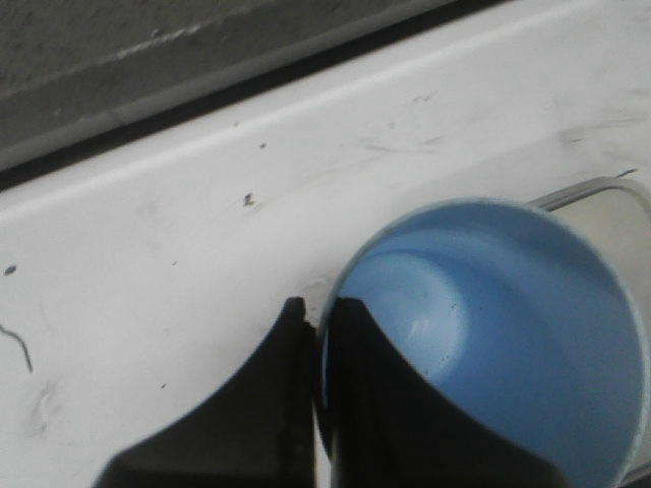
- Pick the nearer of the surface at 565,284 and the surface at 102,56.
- Closer: the surface at 565,284
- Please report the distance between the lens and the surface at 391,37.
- Approximately 33.0 centimeters.
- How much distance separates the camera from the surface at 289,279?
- It's about 30.2 centimeters away.
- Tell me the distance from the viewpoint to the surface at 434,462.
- It's roughly 6.0 centimeters from the lens.
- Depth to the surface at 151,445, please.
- Approximately 6.2 centimeters.
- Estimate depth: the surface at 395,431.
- It's roughly 6.8 centimeters from the lens.
